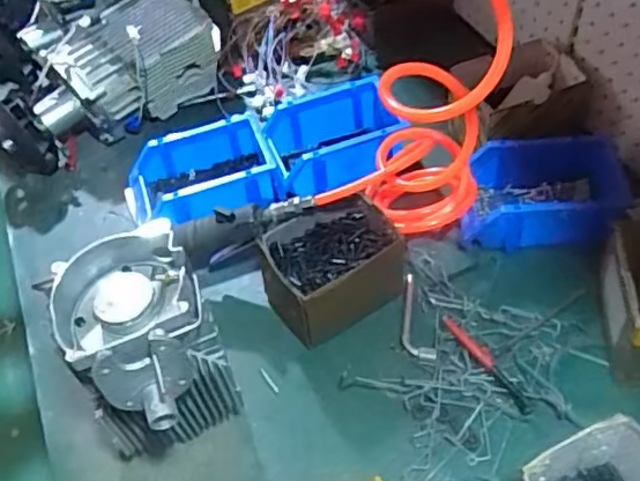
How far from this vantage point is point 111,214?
90.5 centimetres

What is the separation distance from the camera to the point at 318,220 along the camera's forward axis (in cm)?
77.1

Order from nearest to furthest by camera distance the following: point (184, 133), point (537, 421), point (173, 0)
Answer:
point (537, 421) < point (184, 133) < point (173, 0)

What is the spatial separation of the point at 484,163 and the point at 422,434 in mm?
346

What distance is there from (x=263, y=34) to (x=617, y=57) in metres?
0.521

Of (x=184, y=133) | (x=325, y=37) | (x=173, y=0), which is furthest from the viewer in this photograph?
(x=325, y=37)

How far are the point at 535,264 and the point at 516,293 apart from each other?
45mm

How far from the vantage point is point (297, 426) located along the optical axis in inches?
27.38

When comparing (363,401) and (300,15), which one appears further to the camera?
(300,15)

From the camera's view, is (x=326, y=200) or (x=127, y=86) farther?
(x=127, y=86)

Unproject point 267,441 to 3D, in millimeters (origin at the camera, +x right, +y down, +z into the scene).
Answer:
(-53, 203, 689)

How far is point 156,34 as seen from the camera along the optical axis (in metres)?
0.927

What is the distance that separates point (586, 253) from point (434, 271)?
0.561ft

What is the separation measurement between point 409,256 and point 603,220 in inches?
8.68

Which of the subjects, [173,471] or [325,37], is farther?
[325,37]

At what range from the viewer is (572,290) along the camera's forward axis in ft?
2.468

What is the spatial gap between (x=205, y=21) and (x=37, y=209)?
13.91 inches

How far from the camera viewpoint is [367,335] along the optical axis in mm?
744

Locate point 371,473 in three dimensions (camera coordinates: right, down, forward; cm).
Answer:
(4.9, 22.0, 64.3)

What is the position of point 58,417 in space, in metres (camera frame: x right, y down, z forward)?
(-0.279, 0.189, 0.725)

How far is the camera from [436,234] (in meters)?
0.827

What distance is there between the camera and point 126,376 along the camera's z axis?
20.52 inches

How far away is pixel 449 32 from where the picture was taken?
1.029 metres
